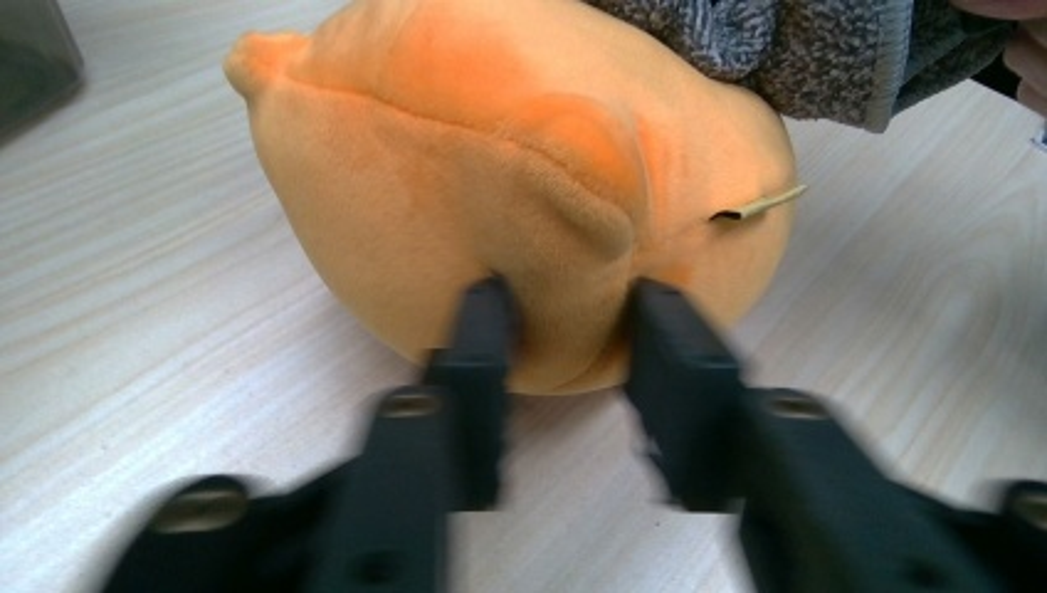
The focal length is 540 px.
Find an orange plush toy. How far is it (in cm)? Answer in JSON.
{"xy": [495, 161], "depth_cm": 8.7}
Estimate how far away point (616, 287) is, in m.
0.095
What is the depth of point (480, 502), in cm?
8.0
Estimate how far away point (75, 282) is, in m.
0.171
